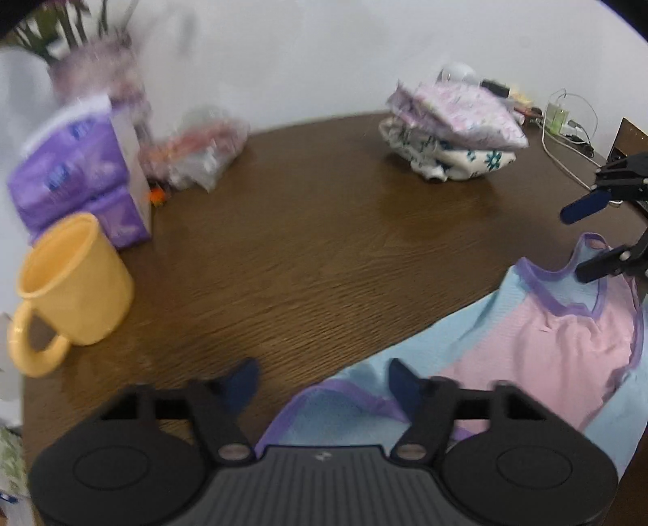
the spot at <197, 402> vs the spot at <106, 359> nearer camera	the spot at <197, 402>
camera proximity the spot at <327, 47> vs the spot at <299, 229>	the spot at <299, 229>
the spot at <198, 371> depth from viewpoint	19.5 cm
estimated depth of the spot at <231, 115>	43.2 cm
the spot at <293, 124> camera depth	47.9 cm
